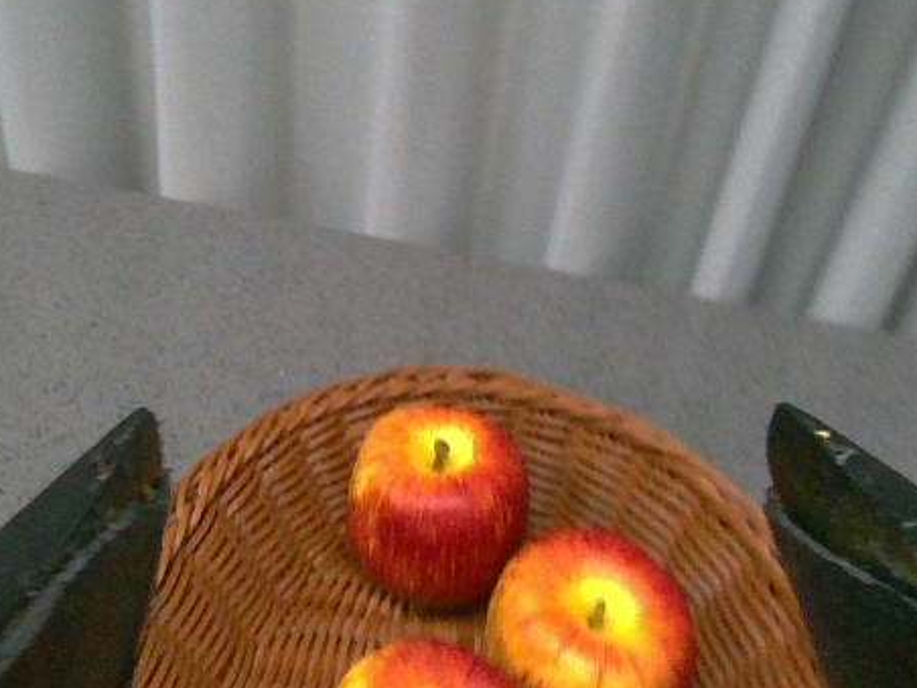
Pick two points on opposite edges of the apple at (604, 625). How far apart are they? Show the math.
Real size ≈ 6.5 cm
Edge pixels: (485, 625), (692, 625)
Size in pixels = 692 − 485 = 207 px
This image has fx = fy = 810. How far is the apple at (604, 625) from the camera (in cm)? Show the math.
Distance = focal length × real size / size in pixels = 810 × 6.5 / 207 = 25.4 cm
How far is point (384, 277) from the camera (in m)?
0.565
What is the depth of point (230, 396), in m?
0.440
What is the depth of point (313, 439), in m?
0.340
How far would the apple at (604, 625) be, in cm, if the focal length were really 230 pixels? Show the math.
Distance = focal length × real size / size in pixels = 230 × 6.5 / 207 = 7.2 cm
